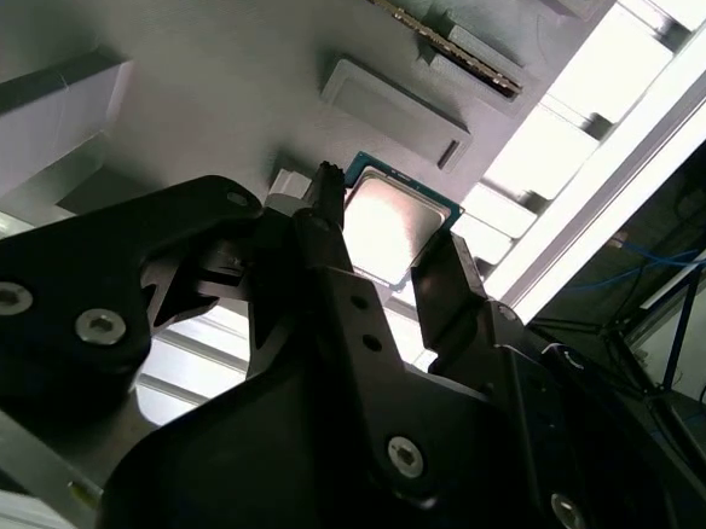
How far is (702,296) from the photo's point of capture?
1112mm

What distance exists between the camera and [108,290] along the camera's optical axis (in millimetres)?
75

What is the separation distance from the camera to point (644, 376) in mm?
1034

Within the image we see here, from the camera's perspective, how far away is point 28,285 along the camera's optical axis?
70 mm

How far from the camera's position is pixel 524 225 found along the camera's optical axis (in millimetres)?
221

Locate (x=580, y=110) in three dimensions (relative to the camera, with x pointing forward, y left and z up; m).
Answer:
(0.192, -0.093, 0.063)

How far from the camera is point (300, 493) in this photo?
0.208ft

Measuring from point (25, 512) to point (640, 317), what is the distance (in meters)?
1.274

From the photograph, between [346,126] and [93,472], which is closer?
[93,472]

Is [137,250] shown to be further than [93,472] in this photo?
Yes

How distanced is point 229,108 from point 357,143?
5.2 cm

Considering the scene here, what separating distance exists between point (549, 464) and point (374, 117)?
0.445 ft

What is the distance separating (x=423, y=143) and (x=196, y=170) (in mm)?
95

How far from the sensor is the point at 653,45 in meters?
0.178

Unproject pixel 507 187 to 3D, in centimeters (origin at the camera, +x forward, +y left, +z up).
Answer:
(21.2, -6.8, 3.4)

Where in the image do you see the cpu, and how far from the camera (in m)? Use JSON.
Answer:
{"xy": [391, 214], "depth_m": 0.148}

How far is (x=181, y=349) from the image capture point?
0.874ft

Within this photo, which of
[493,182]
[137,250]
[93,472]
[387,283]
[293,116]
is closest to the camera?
[93,472]
